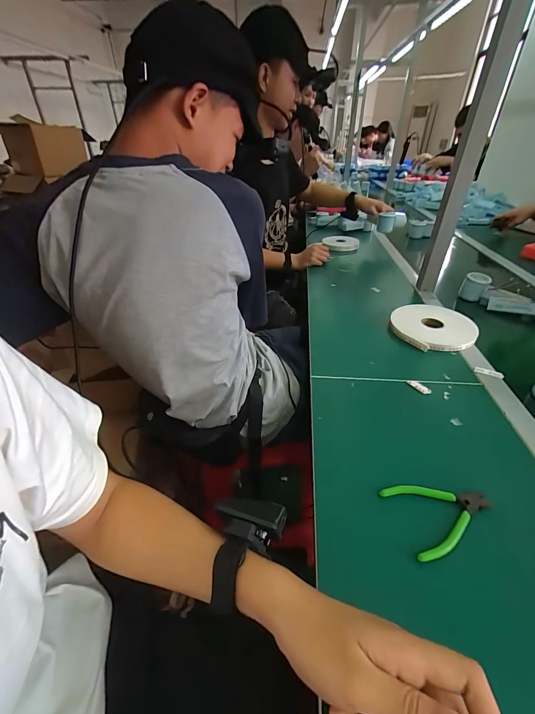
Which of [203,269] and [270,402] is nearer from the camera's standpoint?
[203,269]

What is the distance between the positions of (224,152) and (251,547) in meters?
0.577

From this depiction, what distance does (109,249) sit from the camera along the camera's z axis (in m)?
0.426

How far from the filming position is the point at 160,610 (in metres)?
0.356

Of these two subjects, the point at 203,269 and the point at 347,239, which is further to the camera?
the point at 347,239

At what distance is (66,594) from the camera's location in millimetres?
357

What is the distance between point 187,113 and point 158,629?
2.157 feet

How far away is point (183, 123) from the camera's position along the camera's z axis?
452 millimetres

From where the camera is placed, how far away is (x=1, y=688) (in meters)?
0.226

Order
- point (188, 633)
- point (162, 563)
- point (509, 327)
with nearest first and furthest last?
point (162, 563), point (188, 633), point (509, 327)

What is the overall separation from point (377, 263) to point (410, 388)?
698 mm

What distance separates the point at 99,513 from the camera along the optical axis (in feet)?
1.124

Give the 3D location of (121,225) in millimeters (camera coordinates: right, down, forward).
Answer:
(-197, -177, 414)

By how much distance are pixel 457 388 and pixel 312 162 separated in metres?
1.513

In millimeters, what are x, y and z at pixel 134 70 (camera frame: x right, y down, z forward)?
(-181, -390, 418)

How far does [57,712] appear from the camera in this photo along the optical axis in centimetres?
27.4

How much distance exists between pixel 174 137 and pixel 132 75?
0.082 metres

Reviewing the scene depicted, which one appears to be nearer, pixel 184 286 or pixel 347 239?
pixel 184 286

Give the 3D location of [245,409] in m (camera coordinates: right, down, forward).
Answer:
(-0.039, 0.095, 0.553)

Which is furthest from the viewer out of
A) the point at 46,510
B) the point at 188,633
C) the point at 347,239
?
the point at 347,239

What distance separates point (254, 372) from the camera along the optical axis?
0.561 metres

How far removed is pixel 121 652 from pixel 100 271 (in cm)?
45.7

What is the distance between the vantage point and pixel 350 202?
1174 millimetres
